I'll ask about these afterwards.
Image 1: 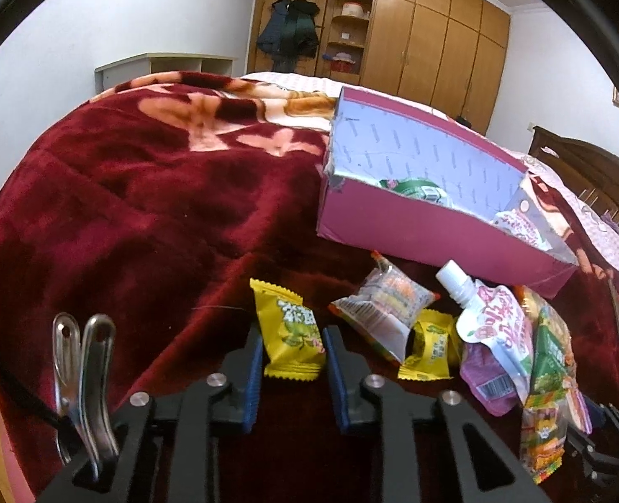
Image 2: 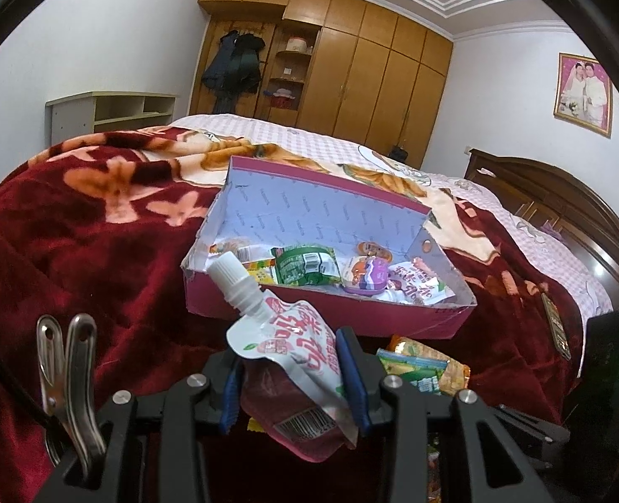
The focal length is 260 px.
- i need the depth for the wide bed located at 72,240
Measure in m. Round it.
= 0.18
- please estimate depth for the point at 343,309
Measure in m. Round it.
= 0.19
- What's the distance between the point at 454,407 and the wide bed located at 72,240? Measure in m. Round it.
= 0.31
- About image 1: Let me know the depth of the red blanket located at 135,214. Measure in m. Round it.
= 0.14
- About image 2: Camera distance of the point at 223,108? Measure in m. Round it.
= 2.80
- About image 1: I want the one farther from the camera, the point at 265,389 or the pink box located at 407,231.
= pink box located at 407,231
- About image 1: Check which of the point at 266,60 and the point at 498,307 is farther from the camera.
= point at 266,60
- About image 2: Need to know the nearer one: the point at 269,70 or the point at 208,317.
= point at 208,317
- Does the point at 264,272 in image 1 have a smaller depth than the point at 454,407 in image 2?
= No
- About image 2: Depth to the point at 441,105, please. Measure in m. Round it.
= 2.47
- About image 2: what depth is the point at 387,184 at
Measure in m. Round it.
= 0.75
